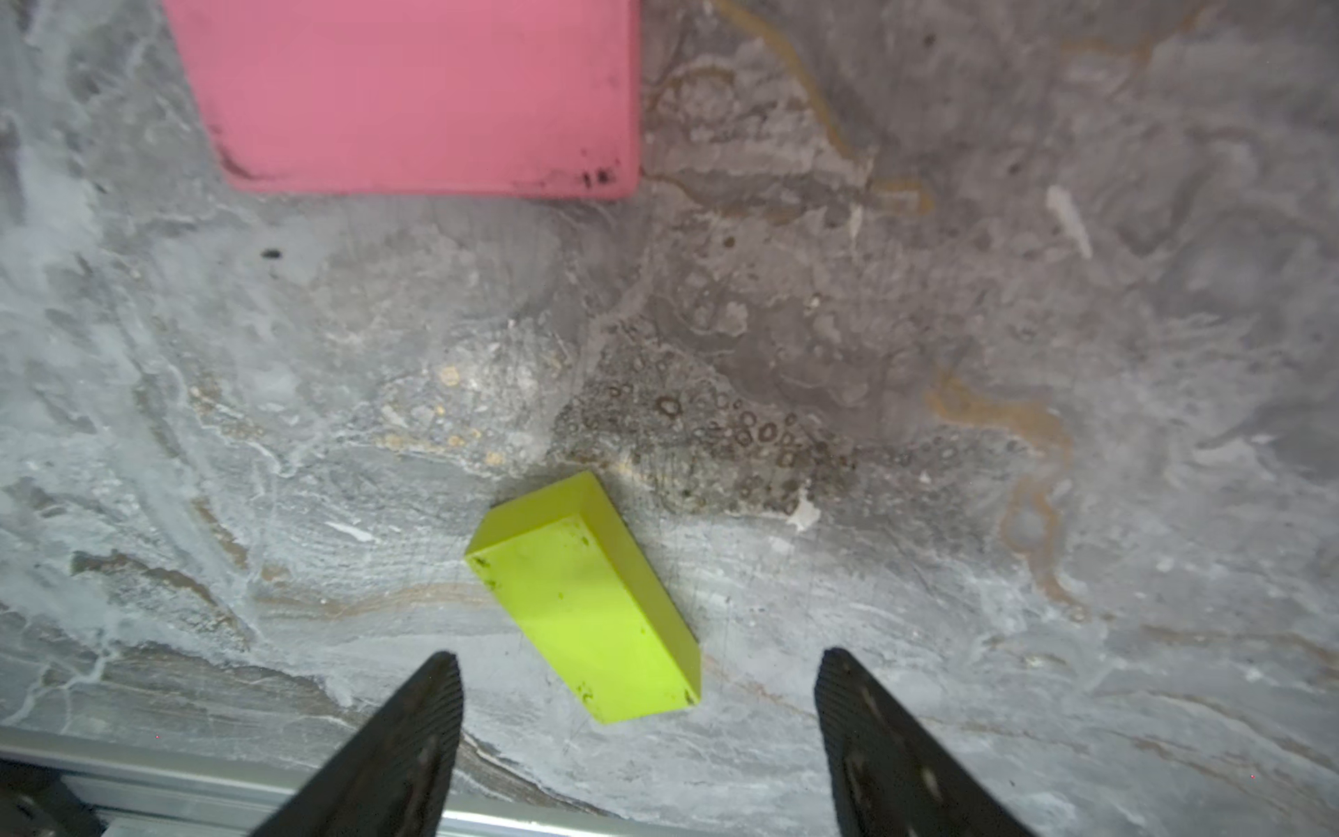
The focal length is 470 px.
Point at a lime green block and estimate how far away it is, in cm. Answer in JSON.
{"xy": [555, 556], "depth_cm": 9.7}
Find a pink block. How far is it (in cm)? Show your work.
Position in the image: (481, 97)
Opposite edges: (196, 99), (638, 99)
Span in pixels = 638 - 196 = 442 px
Physical span ≈ 6.2 cm
Distance from the camera = focal length * physical span / span in pixels = 470 * 6.2 / 442 = 6.6 cm
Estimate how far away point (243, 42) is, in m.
0.062
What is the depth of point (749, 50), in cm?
6.8
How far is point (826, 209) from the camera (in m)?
0.076
